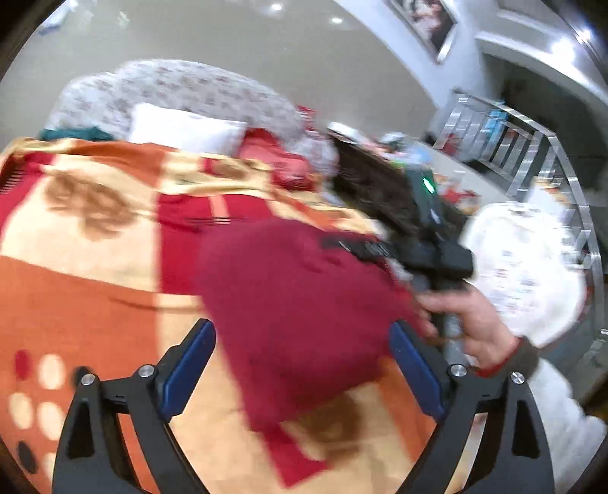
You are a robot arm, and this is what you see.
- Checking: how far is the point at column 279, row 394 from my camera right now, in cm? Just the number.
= 16.6
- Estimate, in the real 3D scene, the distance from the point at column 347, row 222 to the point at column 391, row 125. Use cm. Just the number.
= 139.6
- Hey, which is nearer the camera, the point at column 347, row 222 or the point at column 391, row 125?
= point at column 347, row 222
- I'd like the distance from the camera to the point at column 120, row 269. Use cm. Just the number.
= 20.9
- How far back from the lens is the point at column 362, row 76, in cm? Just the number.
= 116.5
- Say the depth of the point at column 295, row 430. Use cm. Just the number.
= 18.7
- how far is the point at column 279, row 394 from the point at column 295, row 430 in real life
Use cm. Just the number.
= 6.7
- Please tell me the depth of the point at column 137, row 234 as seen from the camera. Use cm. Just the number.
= 24.8
